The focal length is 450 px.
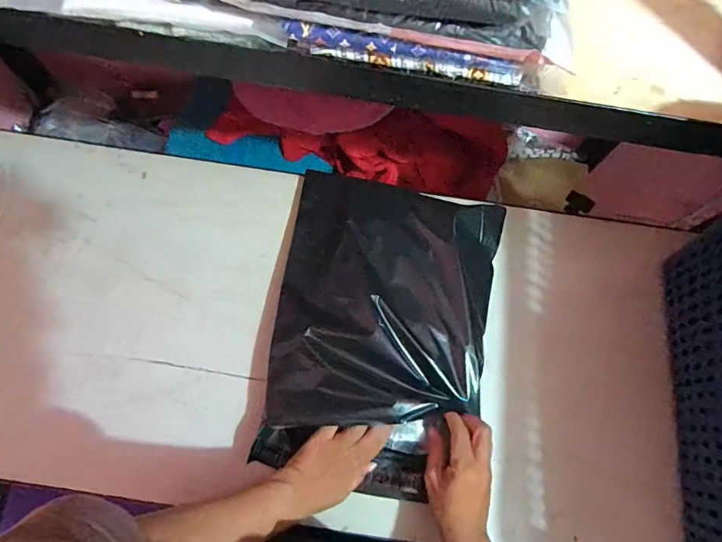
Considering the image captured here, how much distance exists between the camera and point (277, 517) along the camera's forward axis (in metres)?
0.438

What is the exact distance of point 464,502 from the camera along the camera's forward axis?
0.449 m

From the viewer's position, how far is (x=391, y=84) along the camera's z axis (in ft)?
2.711

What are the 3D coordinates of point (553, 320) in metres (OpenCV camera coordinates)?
(0.317, 0.082, 0.729)

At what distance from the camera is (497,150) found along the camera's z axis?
93.1 centimetres

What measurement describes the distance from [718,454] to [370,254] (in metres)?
0.425

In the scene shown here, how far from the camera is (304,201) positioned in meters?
0.611

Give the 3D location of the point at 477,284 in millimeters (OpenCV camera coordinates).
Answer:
(152, 18, 578)

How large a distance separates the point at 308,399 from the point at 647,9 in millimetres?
626

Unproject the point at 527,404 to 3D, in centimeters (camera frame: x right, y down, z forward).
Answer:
(21.2, 17.1, 56.8)

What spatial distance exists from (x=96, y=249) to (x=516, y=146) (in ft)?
3.138

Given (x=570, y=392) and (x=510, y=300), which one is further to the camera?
(x=570, y=392)

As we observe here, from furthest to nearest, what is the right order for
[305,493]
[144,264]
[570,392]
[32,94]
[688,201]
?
[32,94] → [688,201] → [570,392] → [144,264] → [305,493]

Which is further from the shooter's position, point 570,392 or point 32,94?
point 32,94

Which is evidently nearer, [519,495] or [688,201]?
[519,495]

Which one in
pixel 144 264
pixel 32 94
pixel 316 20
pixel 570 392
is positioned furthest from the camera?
pixel 32 94

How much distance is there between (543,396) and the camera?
70.1 cm

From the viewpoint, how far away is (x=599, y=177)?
110.2 centimetres

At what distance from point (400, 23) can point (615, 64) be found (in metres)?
0.290

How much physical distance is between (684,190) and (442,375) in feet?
2.747

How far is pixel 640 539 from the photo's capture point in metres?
0.549

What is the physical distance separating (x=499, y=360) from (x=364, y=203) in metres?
0.270

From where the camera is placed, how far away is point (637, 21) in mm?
543
